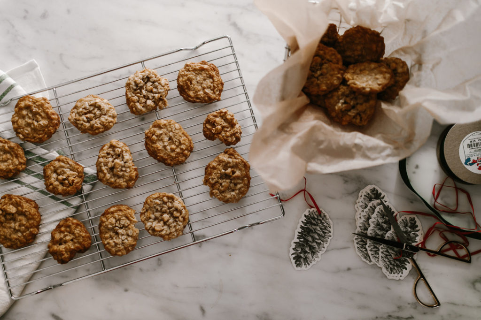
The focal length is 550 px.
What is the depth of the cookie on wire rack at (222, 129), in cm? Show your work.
Edges: (202, 130), (241, 130)
Physical size ≈ 5.6 cm
Apparent size = 241 − 202 = 39 px
Depth = focal length × physical size / apparent size = 550 × 5.6 / 39 = 79.0 cm
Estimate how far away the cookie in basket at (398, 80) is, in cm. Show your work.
Edges: (395, 57), (391, 101)
Physical size ≈ 5.7 cm
Apparent size = √((395 − 391)² + (101 − 57)²) = 44 px
Depth = focal length × physical size / apparent size = 550 × 5.7 / 44 = 71.2 cm
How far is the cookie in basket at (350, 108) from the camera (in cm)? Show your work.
Edges: (324, 105), (376, 105)
Physical size ≈ 6.5 cm
Apparent size = 376 − 324 = 52 px
Depth = focal length × physical size / apparent size = 550 × 6.5 / 52 = 68.8 cm
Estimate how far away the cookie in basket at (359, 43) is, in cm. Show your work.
Edges: (334, 46), (385, 46)
Physical size ≈ 6.5 cm
Apparent size = 385 − 334 = 51 px
Depth = focal length × physical size / apparent size = 550 × 6.5 / 51 = 70.1 cm
